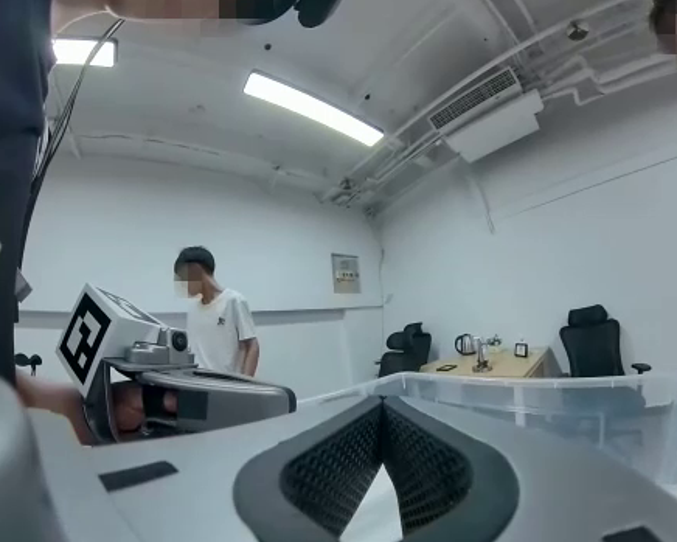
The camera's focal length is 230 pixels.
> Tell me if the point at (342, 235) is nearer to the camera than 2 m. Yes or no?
no
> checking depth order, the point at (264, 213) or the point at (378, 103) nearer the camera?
the point at (378, 103)
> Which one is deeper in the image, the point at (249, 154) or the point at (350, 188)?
the point at (350, 188)
